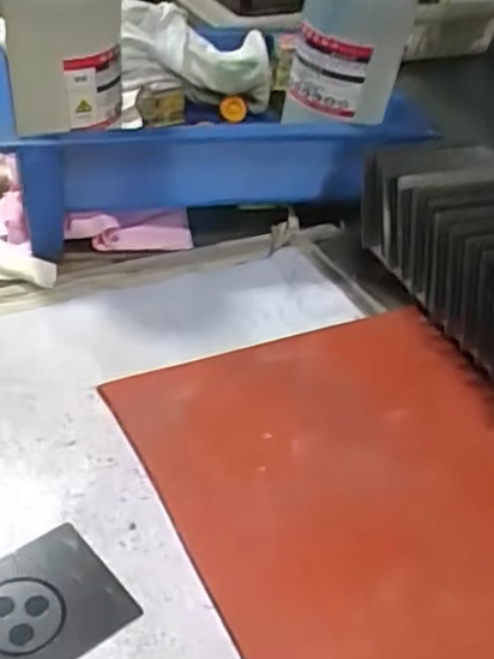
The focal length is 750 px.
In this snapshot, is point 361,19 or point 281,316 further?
point 361,19

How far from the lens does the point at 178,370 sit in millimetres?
440

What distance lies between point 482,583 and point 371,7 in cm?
40.1

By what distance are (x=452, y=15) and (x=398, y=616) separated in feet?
2.58

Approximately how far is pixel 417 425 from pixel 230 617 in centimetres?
16.1

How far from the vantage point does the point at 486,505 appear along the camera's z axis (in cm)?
37.7

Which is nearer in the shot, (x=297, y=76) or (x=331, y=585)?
(x=331, y=585)

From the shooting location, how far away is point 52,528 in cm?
34.6

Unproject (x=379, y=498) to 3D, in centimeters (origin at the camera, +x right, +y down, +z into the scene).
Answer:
(6.7, 8.6, 37.8)

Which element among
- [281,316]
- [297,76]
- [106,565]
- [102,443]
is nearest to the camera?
[106,565]

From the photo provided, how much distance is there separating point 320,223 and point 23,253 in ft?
0.74

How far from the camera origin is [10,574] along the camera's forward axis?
321 millimetres

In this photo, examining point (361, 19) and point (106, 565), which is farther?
point (361, 19)

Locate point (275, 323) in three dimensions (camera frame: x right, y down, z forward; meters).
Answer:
(0.018, -0.003, 0.494)

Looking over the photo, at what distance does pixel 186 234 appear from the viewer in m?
0.57

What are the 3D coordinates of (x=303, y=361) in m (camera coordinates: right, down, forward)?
(0.034, 0.021, 0.460)

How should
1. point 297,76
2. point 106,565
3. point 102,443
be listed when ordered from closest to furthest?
1. point 106,565
2. point 102,443
3. point 297,76

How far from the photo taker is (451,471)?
39.7 cm

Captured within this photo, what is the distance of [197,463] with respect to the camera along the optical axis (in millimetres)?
384

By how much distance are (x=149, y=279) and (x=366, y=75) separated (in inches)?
7.84

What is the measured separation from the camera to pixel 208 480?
37.8 centimetres

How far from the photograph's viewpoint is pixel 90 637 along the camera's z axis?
305mm

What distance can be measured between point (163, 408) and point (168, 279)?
0.467 feet
